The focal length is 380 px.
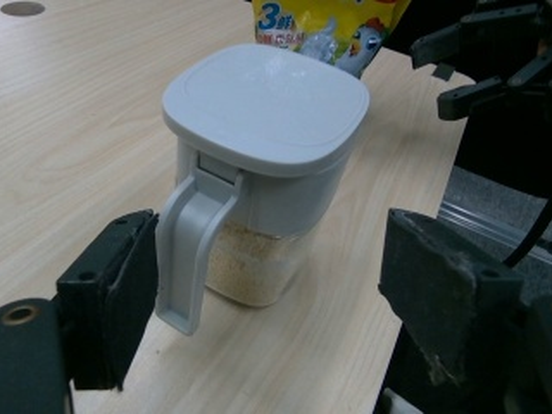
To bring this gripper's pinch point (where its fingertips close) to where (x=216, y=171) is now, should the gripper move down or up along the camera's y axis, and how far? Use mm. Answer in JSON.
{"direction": "up", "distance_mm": 21}

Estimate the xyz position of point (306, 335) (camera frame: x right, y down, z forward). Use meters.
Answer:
(0.016, 0.071, 0.209)

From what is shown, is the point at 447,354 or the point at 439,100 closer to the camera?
the point at 447,354

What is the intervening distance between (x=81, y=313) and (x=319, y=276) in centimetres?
18.5

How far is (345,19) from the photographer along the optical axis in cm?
29.7

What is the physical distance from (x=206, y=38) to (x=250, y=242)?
0.358m

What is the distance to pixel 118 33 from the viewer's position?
41.7cm

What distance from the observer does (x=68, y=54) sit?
0.366 m

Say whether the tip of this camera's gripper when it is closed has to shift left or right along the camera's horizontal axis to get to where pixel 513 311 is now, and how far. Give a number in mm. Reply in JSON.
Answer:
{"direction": "right", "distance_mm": 43}

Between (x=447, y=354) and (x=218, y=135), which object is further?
(x=218, y=135)

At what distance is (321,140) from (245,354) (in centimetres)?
12.0

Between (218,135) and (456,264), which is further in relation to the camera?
(218,135)

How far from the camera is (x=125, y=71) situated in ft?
1.186

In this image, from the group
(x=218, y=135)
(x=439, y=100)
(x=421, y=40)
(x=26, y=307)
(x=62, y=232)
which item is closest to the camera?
(x=26, y=307)

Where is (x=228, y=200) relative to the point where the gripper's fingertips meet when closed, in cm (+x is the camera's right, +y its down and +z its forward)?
(-1.7, -1.0, 2.4)

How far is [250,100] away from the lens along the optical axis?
0.148 meters

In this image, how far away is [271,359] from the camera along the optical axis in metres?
0.195

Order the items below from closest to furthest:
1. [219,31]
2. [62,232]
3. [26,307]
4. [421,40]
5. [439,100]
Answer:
[26,307]
[62,232]
[439,100]
[421,40]
[219,31]

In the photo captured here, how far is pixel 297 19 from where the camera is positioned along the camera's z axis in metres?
0.291

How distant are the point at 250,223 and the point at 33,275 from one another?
5.35 inches

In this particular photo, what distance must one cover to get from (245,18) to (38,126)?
335 mm

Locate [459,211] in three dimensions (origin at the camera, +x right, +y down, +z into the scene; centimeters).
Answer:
(67.8, 1.6, 145.4)

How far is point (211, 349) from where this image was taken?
19.2cm

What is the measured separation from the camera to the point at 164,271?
15.4cm

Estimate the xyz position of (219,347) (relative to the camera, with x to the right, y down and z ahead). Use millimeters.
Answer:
(-30, 74, 194)

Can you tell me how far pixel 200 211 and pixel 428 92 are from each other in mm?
396

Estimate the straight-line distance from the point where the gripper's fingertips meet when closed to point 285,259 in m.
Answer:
0.073
